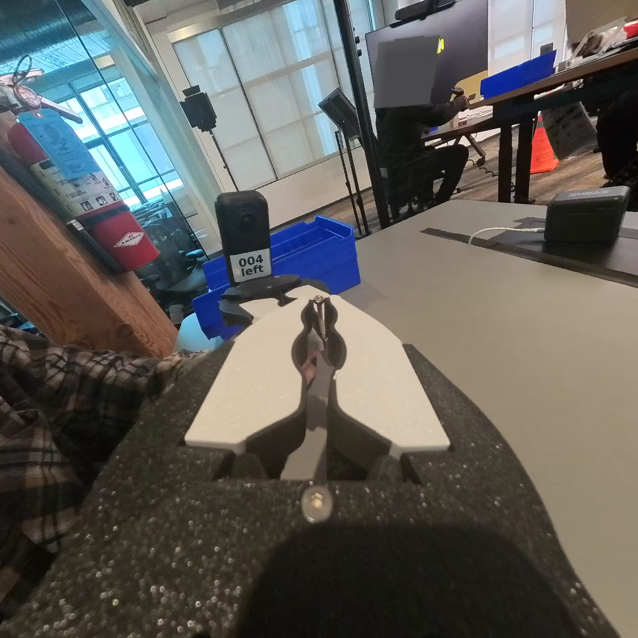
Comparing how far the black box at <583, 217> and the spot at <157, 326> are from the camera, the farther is the spot at <157, 326>.
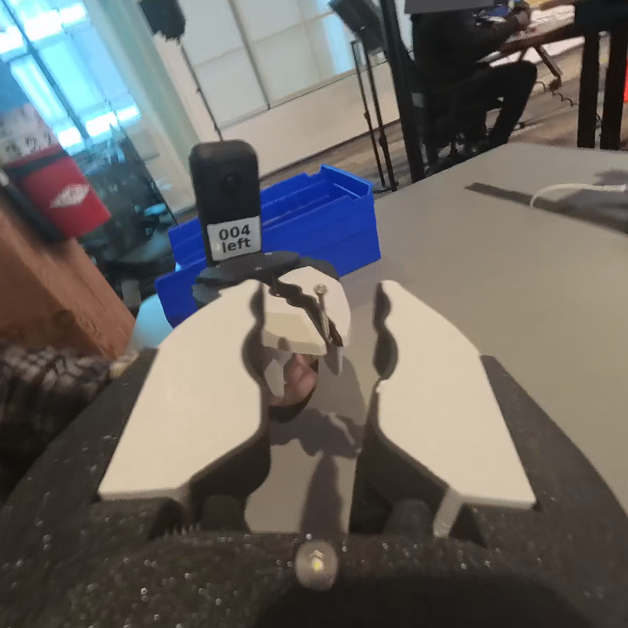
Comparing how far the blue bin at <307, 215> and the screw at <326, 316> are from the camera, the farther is the blue bin.
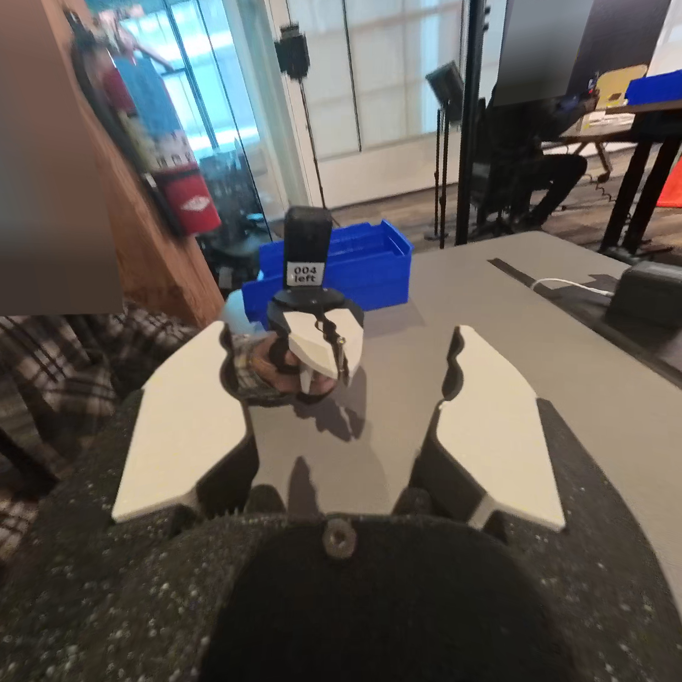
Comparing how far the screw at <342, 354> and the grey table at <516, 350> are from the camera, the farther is the grey table.
